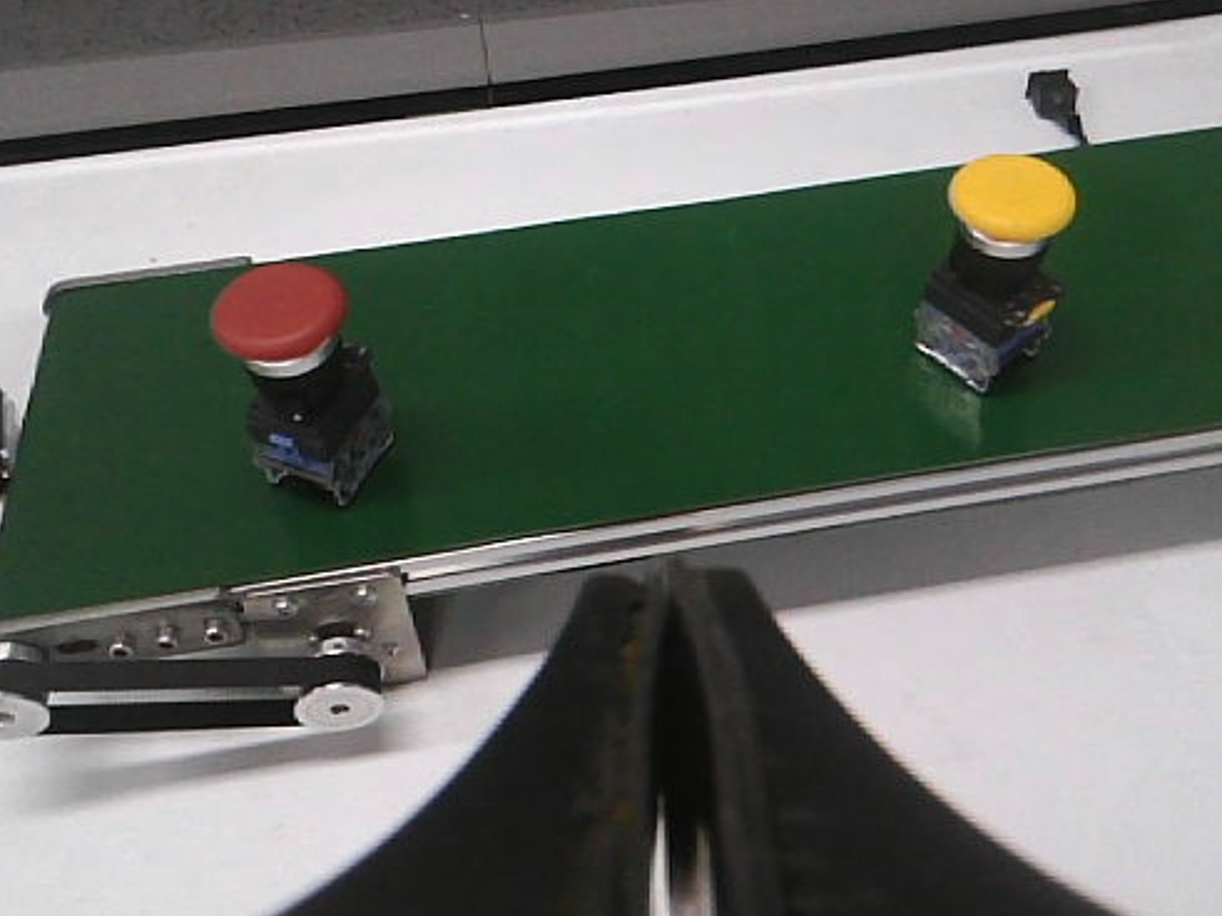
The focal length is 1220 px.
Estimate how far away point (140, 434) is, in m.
0.421
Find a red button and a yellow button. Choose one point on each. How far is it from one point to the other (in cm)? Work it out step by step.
Red button: pixel (284, 309), depth ≈ 35.4 cm
Yellow button: pixel (1014, 197), depth ≈ 37.7 cm
Difference across the image ≈ 22.1 cm
Depth difference = 37.7 − 35.4 = 2.3 cm
Straight-line distance = √(difference across the image² + depth difference²) = √(22.1² + 2.3²) = 22.2 cm
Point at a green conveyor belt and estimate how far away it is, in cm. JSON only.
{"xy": [703, 354], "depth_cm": 43.7}
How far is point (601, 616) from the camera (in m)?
0.107
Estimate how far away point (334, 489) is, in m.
0.389
